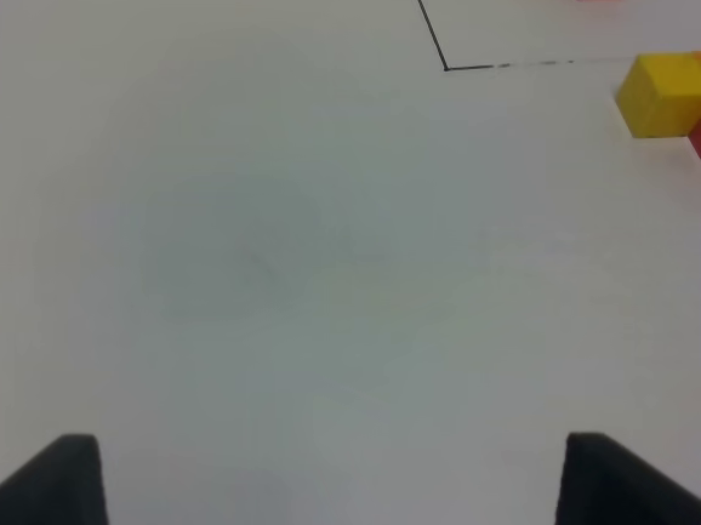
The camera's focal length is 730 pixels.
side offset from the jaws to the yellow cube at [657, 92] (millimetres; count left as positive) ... -211
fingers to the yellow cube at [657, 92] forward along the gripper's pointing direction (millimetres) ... 371
